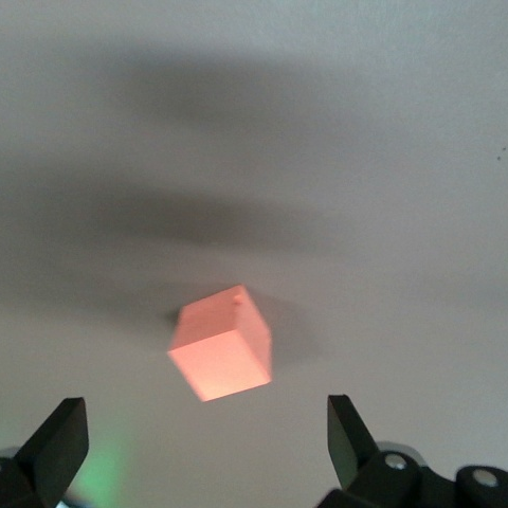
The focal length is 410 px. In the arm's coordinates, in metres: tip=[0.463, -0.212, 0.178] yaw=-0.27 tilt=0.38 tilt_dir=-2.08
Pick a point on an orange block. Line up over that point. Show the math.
Orange block: at (219, 349)
Going straight down, the gripper lands at: (240, 220)
Gap right in the picture: about -0.012 m
Gap up in the picture: about -0.082 m
Picture right, in the arm's axes = (cos(yaw), sin(yaw)) = (cos(-0.27), sin(-0.27)) = (0.964, -0.267)
Picture up, in the arm's axes = (-sin(yaw), cos(yaw)) = (0.267, 0.964)
Move = gap right * picture right + gap up * picture up = -0.012 * (0.964, -0.267) + (-0.082) * (0.267, 0.964) = (-0.033, -0.076) m
Goal = tip + move = (0.463, -0.212) + (-0.033, -0.076) = (0.430, -0.288) m
Length of the move = sqrt((-0.033)^2 + (-0.076)^2) = 0.083 m
Lined up already (within 0.02 m)? 0.083 >= 0.02, so no
